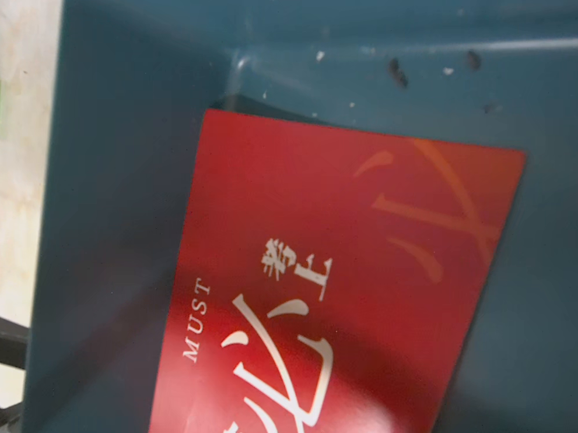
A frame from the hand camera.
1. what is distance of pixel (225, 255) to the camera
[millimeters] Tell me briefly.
112 millimeters, roughly.
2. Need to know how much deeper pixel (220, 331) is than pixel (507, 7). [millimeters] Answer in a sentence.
Depth difference is 39 millimeters.
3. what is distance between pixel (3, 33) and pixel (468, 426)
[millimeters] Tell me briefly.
About 488 millimeters.
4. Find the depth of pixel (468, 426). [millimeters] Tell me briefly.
Roughly 79 millimeters.
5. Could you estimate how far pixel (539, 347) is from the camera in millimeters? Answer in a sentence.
Pixel (539, 347) sits about 73 millimeters away.
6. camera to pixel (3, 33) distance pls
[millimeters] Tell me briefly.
Close to 379 millimeters.
